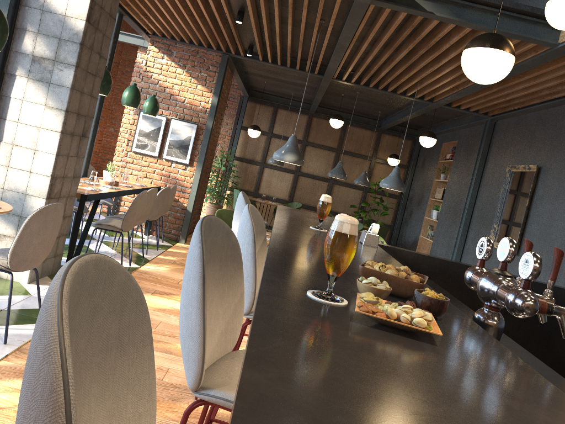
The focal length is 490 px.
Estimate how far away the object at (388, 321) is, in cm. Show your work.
Edge pixels: (355, 304), (442, 333)
Real size ≈ 19.3 cm
Apparent size = √((442 − 355)² + (333 − 304)²) = 92 px
Distance from the camera = focal length × real size / apparent size = 490 × 19.3 / 92 = 102.8 cm
